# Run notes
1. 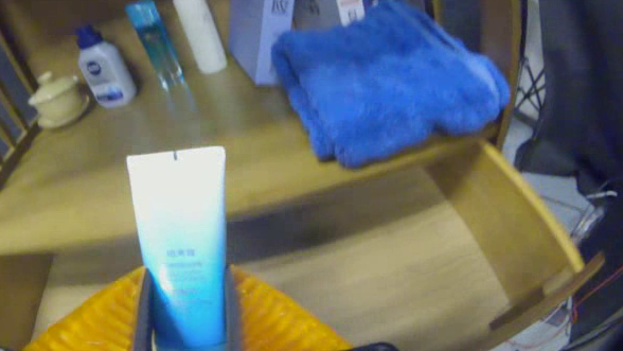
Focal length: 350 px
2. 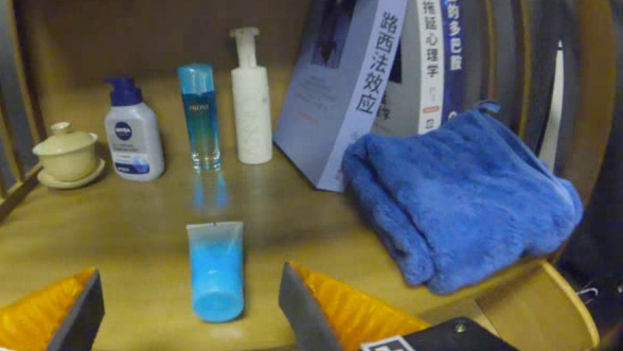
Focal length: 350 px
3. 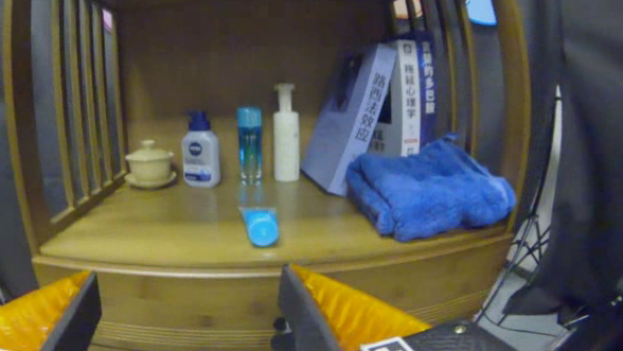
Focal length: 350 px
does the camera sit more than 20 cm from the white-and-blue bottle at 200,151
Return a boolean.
true
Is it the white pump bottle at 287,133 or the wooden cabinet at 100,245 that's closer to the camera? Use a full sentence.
Checking the white pump bottle at 287,133 against the wooden cabinet at 100,245, the one with less depth is the wooden cabinet.
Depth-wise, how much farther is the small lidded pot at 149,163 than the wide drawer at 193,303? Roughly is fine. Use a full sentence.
Measured from the camera, the small lidded pot at 149,163 sits behind the wide drawer at 193,303 by 20 cm.
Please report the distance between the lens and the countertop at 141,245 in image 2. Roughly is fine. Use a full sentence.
By my estimate, the countertop at 141,245 in image 2 is 26 cm from the camera.
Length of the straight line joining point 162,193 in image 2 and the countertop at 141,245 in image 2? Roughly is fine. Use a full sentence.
The vector from point 162,193 in image 2 to the countertop at 141,245 in image 2 has a length of 10 cm.
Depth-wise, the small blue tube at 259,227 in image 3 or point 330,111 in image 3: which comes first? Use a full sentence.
Between point 330,111 in image 3 and the small blue tube at 259,227 in image 3, the nearer to the camera turns out to be the small blue tube at 259,227 in image 3.
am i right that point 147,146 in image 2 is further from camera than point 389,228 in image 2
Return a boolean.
true
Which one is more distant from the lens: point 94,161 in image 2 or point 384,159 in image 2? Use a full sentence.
Between point 94,161 in image 2 and point 384,159 in image 2, the more distant from the lens is point 94,161 in image 2.
